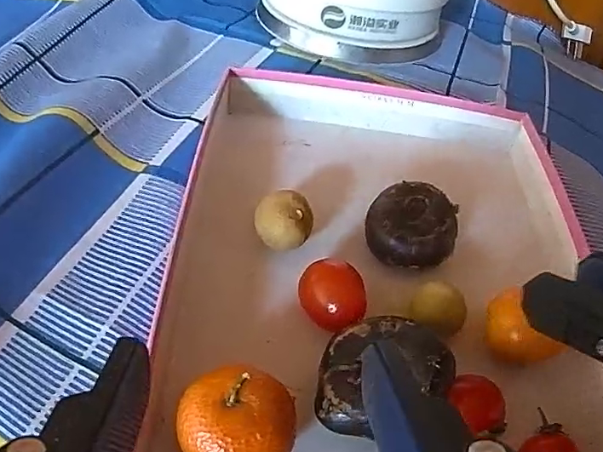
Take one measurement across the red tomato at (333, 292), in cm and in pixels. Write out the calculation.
Real size ≈ 2.6 cm
Endpoints: (302, 308), (361, 279)
Apparent size = √((361 - 302)² + (308 - 279)²) = 66 px
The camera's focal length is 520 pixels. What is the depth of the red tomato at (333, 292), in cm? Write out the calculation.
Depth = focal length × real size / apparent size = 520 × 2.6 / 66 = 20.5 cm
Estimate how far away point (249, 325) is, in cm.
21.1
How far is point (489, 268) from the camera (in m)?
0.240
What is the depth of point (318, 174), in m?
0.278
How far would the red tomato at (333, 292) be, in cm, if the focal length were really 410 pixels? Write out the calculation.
Depth = focal length × real size / apparent size = 410 × 2.6 / 66 = 16.2 cm
